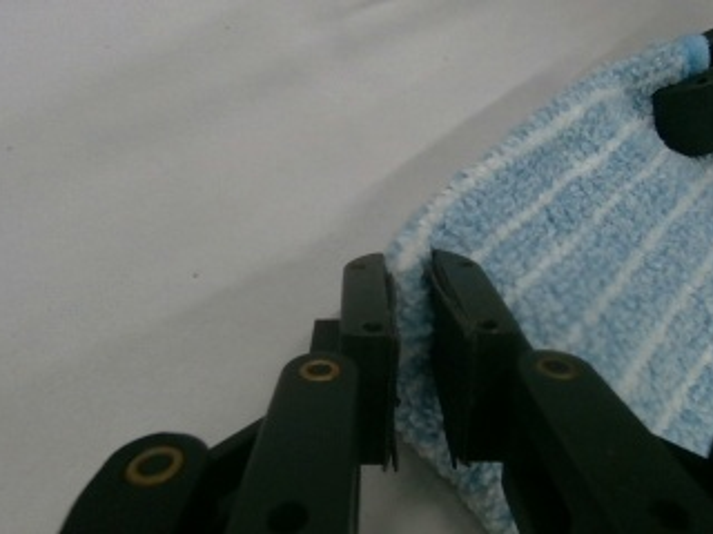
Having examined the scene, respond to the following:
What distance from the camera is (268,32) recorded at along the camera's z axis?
0.145 m

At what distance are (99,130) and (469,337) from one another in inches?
4.05

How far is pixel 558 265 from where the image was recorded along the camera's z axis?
0.109 m

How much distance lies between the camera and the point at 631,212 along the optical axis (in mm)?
120

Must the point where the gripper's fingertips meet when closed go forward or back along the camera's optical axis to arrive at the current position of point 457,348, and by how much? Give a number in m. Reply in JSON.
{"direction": "back", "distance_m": 0.038}

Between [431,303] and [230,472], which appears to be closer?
[230,472]

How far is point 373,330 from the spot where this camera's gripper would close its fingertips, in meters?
0.042

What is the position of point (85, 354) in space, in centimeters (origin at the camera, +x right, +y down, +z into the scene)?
(-5.5, 1.8, 9.7)

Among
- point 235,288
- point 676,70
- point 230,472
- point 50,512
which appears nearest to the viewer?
point 230,472

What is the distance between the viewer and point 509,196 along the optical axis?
112 mm

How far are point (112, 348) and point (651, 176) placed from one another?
0.453 ft

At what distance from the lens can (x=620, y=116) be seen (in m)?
0.132

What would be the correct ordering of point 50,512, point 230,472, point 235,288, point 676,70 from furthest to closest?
point 676,70 > point 235,288 > point 50,512 > point 230,472

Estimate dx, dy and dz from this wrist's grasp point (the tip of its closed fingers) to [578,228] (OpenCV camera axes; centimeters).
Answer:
(4.3, -1.6, 0.3)

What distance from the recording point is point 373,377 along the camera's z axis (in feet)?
0.233

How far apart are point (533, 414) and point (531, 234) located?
6.2cm

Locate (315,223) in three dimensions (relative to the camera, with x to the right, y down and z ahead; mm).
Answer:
(-10, -11, 122)

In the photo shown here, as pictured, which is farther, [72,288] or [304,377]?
[72,288]

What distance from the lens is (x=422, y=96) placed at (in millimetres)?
150

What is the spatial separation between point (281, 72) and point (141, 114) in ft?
0.136

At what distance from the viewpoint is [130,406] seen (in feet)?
0.311

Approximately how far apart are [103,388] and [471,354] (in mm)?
72

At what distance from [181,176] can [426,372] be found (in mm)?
75

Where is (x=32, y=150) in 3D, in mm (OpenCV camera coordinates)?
(-76, -27, 111)

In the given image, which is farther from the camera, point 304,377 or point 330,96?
point 330,96

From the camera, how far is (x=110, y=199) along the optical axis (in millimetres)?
111

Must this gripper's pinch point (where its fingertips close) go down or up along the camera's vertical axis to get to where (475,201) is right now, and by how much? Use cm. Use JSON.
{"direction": "up", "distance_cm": 2.1}
